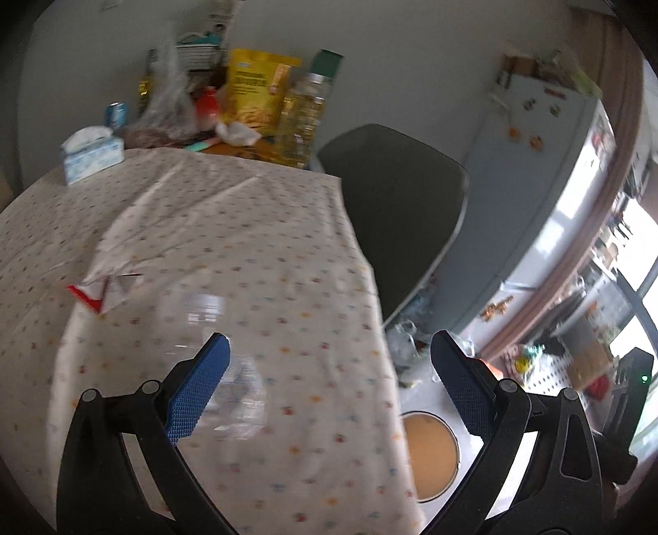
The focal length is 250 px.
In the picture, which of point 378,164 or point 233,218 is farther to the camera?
point 378,164

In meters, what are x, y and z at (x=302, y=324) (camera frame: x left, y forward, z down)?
(0.025, 0.236, 0.059)

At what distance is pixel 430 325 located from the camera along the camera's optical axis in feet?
3.80

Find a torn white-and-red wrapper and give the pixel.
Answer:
[105,288]

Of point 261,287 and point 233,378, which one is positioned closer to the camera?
point 233,378

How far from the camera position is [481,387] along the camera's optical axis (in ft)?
0.22

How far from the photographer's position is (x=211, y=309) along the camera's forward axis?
214 millimetres

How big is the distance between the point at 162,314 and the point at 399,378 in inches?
41.21

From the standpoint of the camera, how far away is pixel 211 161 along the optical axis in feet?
1.48

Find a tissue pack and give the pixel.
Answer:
[93,154]

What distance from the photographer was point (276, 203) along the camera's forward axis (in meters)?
0.40

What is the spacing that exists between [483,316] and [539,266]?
0.34m

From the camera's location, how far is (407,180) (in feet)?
2.25

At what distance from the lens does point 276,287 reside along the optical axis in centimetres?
26.3

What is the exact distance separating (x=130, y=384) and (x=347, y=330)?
20.7 cm

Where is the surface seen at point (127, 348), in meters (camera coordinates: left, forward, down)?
(0.166, 0.151, 0.071)

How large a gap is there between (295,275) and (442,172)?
55.8cm

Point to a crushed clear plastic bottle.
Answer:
(230, 362)

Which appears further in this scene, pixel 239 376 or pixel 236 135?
pixel 236 135

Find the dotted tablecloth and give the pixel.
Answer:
[255,231]

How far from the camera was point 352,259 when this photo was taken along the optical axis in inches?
13.61

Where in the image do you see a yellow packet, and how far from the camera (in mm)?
(255, 95), 604 mm
